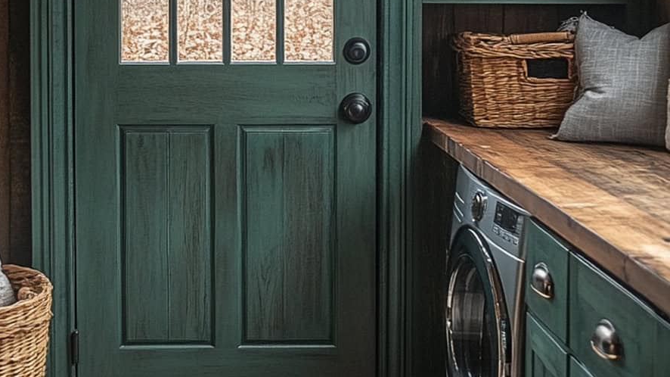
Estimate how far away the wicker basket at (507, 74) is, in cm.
329.1
